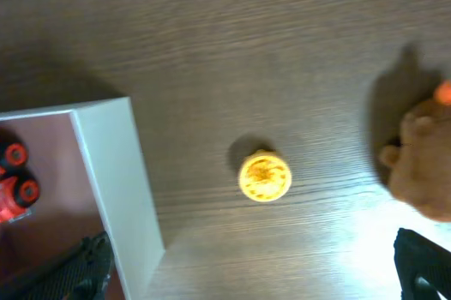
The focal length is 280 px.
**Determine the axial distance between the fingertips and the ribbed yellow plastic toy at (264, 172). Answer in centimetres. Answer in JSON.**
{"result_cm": 17.4}

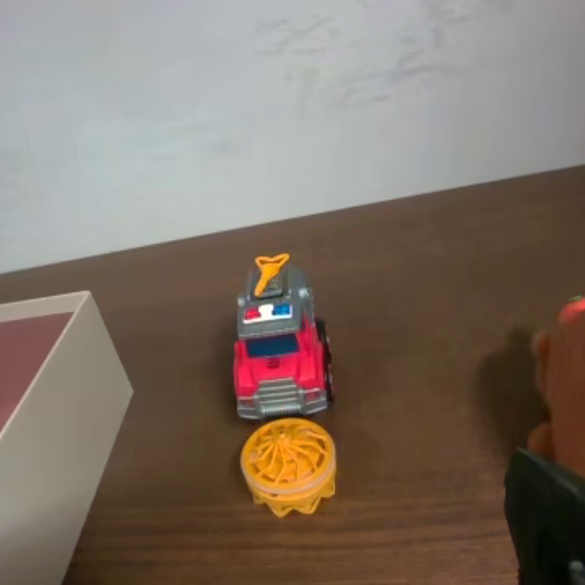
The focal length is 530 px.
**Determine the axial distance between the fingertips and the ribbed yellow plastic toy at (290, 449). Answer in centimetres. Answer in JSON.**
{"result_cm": 15.2}

